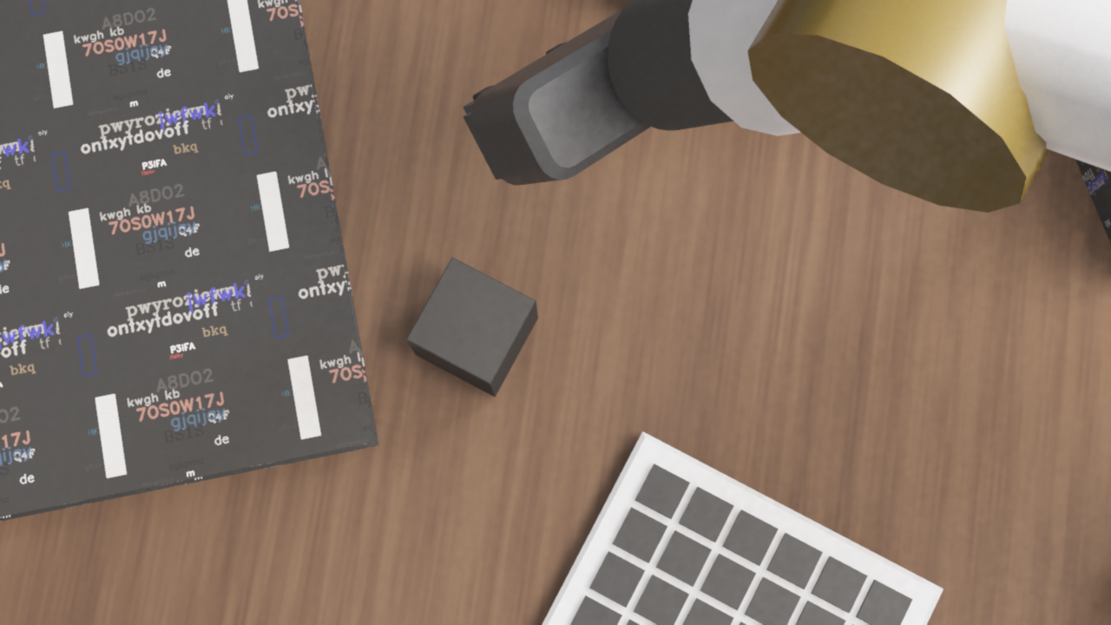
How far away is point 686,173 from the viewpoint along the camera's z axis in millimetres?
639

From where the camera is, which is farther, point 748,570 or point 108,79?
point 108,79

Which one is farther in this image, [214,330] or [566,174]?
[214,330]

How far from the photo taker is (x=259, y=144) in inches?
24.78

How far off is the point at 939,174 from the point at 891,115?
0.076 ft

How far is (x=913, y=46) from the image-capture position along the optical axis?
1.002 ft

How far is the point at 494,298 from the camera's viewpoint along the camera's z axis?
1.942 feet

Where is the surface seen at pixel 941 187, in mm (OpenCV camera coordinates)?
(87, -28, 350)

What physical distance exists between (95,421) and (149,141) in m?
0.116

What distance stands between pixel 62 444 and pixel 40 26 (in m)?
0.175

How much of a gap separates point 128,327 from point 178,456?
5.6cm

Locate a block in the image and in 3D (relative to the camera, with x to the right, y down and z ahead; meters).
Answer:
[473,326], at (-0.031, 0.005, 0.590)

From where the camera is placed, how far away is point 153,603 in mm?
608

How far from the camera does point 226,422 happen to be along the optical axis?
1.994 feet

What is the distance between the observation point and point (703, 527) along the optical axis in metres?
0.594

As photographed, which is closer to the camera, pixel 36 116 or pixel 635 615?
pixel 635 615

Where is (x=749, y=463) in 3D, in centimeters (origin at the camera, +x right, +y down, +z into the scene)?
(7.7, 6.0, 61.5)

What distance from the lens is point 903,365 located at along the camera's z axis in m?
0.622
